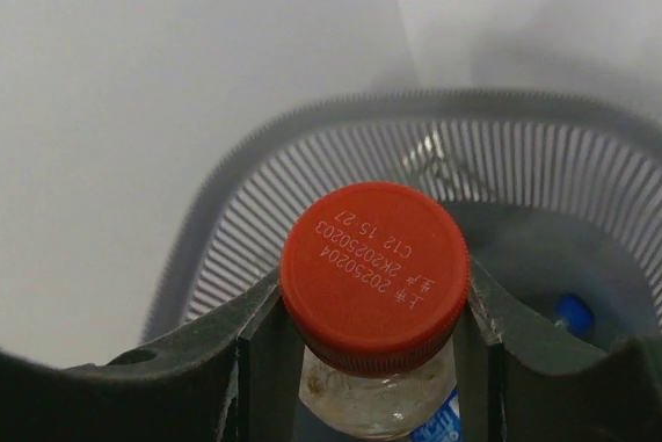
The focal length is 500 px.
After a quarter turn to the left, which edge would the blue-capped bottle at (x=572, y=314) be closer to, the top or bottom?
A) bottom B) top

B) top

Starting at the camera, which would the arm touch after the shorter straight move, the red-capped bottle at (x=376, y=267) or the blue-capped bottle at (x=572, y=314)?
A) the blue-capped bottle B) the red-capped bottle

B) the red-capped bottle

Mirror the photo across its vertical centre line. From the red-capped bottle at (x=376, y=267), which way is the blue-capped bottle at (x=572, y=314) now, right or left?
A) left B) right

A) left

